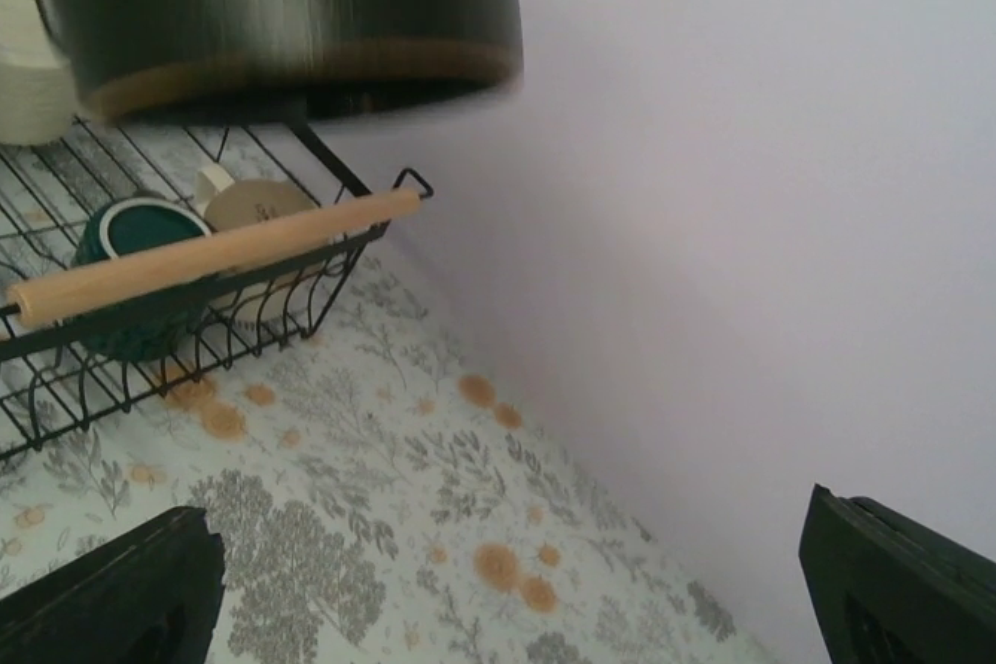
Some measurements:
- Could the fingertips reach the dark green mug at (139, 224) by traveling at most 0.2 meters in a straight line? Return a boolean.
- False
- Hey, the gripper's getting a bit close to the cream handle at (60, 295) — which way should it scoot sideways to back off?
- Right
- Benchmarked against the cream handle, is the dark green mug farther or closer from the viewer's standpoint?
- Farther
